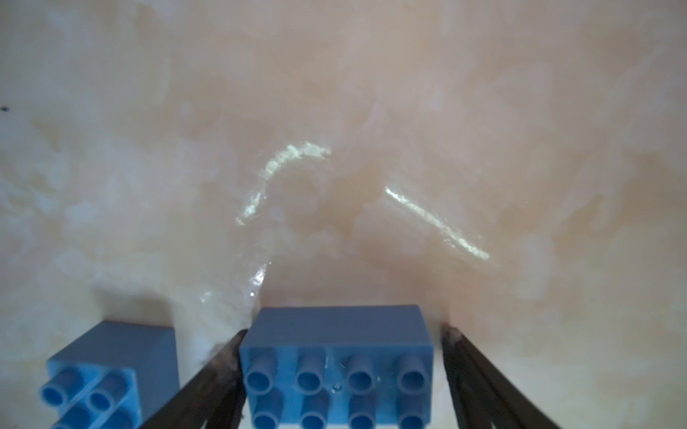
> Please compute the straight-line distance between the blue lego brick at (337, 356) and the surface at (456, 262).
A: 104 millimeters B: 54 millimeters C: 28 millimeters
B
> How far is the surface at (459, 192) to the surface at (181, 380)?
A: 140 millimeters B: 67 millimeters C: 32 millimeters
A
> What is the distance between the camera and the blue lego brick at (337, 356)?
A: 23 millimeters B: 35 millimeters C: 52 millimeters D: 77 millimeters
D
> How long would a straight line from the surface at (359, 98) to the surface at (220, 169) be?
A: 80 millimeters B: 54 millimeters
B
> The surface at (74, 323) and the surface at (288, 25): distance?
A: 144 millimeters B: 78 millimeters
A
